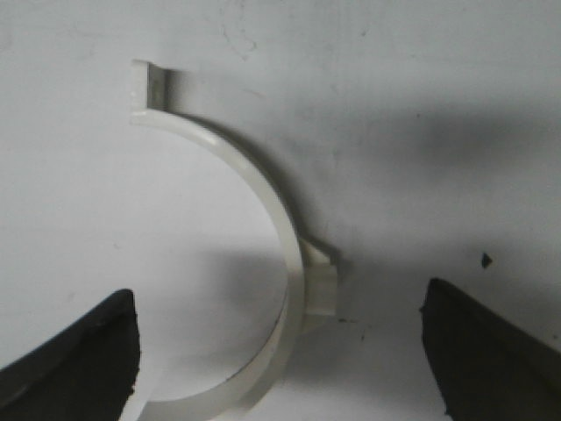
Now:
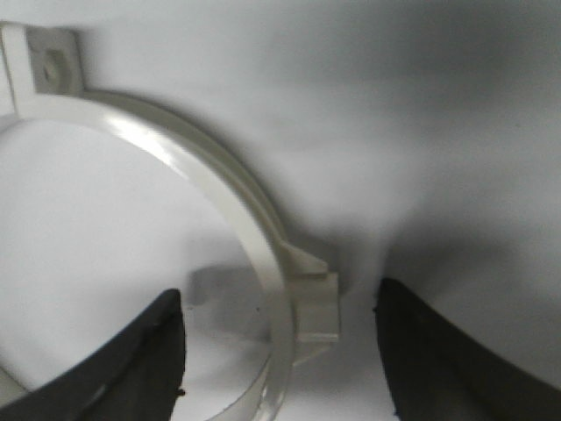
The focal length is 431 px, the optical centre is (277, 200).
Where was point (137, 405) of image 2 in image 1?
on the gripper
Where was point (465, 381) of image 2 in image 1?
on the gripper
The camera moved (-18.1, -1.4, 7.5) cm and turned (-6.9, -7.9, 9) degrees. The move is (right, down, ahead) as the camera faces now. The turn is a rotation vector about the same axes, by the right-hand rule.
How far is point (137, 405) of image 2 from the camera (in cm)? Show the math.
Same point in image 1: it moves with the camera, so can't triangulate
Depth ≈ 7.9 cm
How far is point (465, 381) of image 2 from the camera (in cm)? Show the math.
Same point in image 1: it moves with the camera, so can't triangulate
Depth ≈ 7.0 cm
